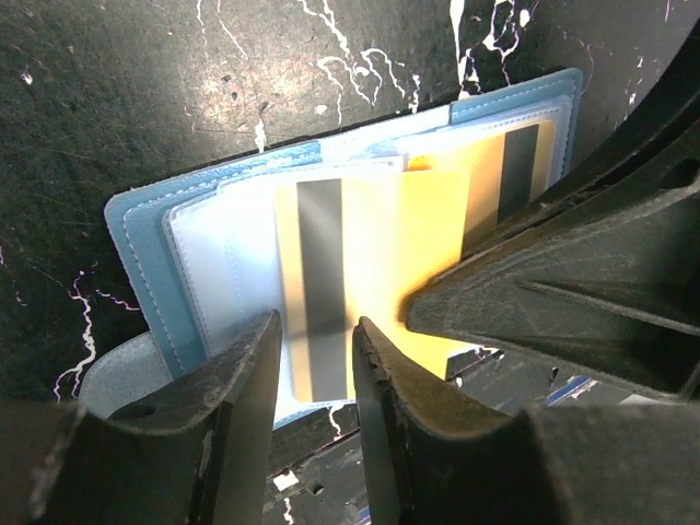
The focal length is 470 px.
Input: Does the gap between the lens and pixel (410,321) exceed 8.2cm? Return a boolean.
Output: True
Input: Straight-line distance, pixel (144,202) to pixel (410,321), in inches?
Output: 3.4in
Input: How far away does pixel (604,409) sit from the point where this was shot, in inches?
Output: 1.4in
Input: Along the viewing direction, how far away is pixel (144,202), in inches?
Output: 4.5in
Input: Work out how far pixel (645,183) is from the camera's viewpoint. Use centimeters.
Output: 12.2cm
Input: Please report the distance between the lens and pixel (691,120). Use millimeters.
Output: 127mm
